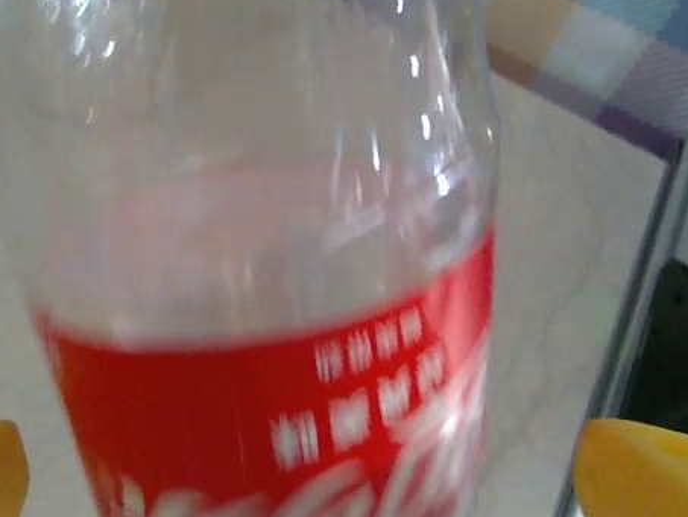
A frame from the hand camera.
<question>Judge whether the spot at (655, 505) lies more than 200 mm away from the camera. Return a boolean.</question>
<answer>false</answer>
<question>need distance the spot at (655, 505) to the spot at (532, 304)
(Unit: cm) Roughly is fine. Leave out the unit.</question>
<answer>43</answer>
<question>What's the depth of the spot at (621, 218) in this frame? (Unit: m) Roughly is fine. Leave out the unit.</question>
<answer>0.58</answer>
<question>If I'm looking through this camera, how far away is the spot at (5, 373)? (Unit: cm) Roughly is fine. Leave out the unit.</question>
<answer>36</answer>
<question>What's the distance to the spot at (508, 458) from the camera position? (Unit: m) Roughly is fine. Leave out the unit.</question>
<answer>0.41</answer>
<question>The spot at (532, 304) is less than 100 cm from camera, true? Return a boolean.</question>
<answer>true</answer>
